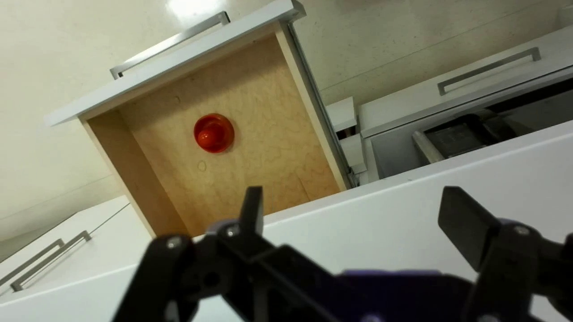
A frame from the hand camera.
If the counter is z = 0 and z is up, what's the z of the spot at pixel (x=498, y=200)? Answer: Its height is 0.0 centimetres.
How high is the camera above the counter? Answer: The camera is at 43.1 centimetres.
